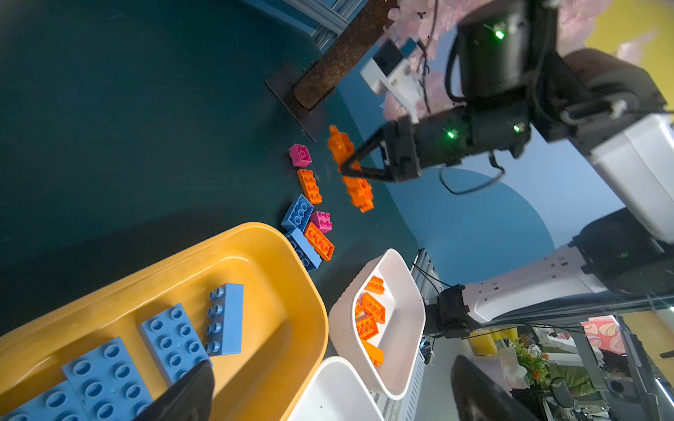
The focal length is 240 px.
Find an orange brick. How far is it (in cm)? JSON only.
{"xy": [326, 249], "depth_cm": 41.2}
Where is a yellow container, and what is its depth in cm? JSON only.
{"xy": [263, 378], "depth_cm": 26.6}
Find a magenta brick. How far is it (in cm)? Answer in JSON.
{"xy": [298, 151], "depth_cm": 42.9}
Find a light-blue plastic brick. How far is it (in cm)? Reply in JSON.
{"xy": [104, 378], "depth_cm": 16.7}
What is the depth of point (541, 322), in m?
0.70
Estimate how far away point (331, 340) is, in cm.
36.3
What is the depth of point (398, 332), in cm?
47.8
